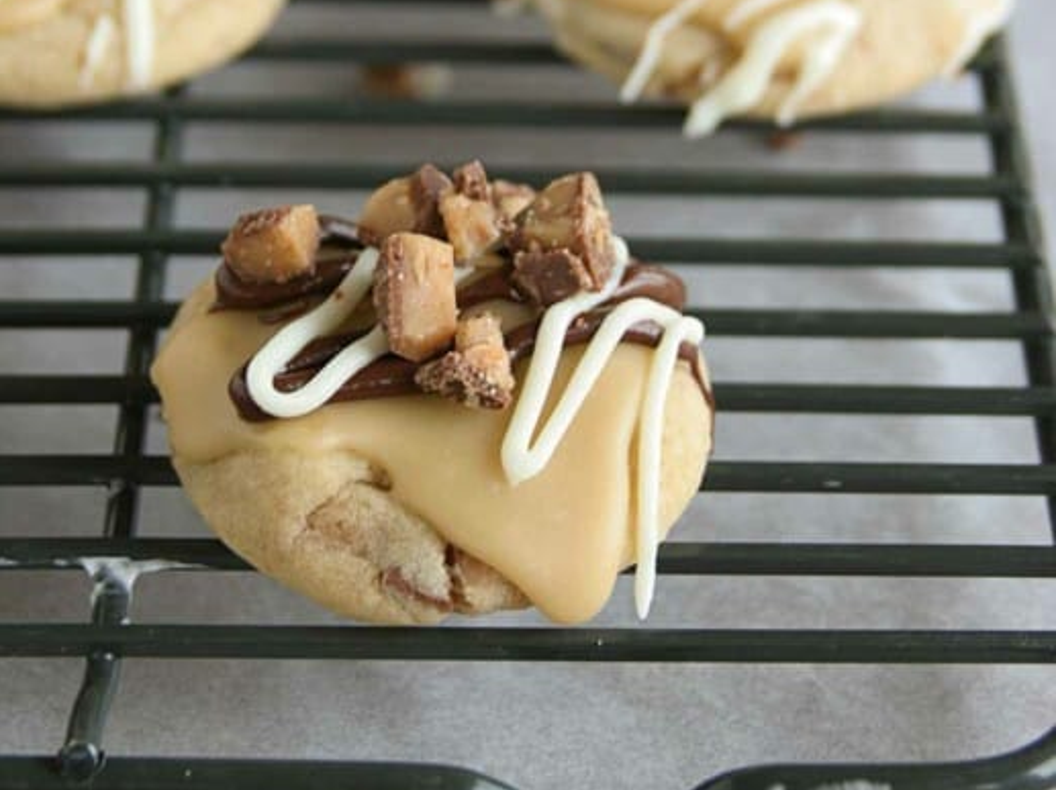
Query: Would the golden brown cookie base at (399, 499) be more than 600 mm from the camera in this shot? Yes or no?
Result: No.
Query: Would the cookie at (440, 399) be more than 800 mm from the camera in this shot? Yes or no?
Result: No.
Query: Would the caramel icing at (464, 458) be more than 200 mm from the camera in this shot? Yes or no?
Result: Yes.
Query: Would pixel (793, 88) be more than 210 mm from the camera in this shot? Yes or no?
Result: Yes.
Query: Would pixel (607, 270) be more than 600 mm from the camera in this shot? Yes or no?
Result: No.
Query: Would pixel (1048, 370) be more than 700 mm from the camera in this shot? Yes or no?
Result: No.
